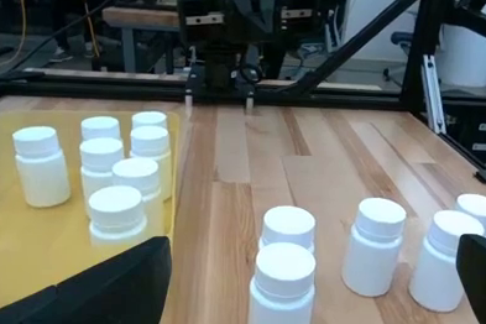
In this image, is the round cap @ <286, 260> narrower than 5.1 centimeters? yes
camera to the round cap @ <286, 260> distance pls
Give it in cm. 23.7
